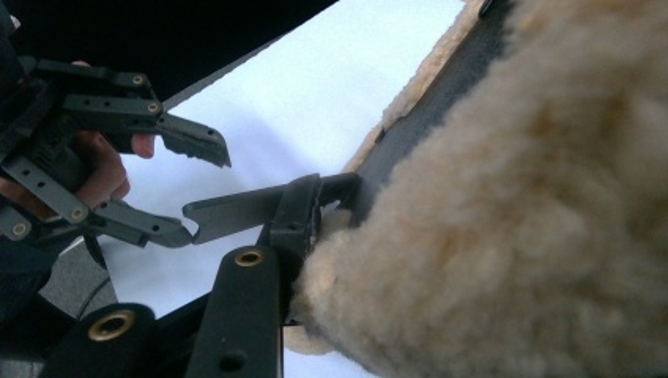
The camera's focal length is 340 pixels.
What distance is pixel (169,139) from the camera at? 20.2 cm or so.
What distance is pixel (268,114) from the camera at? 39.5 cm or so.
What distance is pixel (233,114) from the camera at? 40.8 cm or so.
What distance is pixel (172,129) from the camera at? 19.6 cm or so.
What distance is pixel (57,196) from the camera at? 15.9 cm or so.
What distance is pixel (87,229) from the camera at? 16.3 cm or so.
